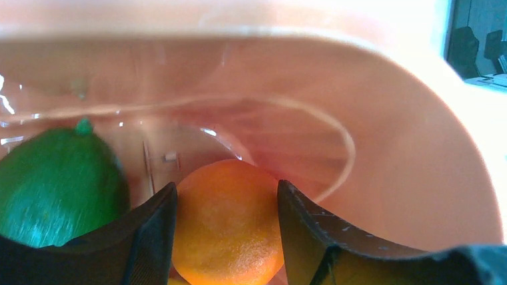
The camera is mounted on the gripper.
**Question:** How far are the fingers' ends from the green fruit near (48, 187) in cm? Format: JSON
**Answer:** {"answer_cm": 8.1}

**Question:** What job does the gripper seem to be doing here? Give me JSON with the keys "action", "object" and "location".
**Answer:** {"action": "grasping or releasing", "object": "round orange item", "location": "inside a pale container"}

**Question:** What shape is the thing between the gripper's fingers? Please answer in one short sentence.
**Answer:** It is roundish, like a slightly squashed ball.

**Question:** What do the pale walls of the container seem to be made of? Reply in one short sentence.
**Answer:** They seem to be made of smooth, shiny plastic.

